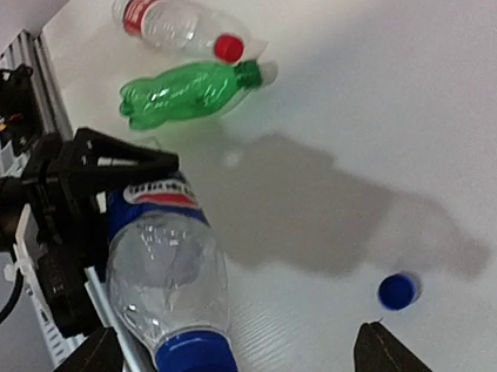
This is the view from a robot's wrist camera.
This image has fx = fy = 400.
from the camera's view, the red cap at pixel (229, 47) is, relative to the blue cap at pixel (400, 288), on the left.
The answer for where the red cap at pixel (229, 47) is vertically in the image relative to the blue cap at pixel (400, 288) is up.
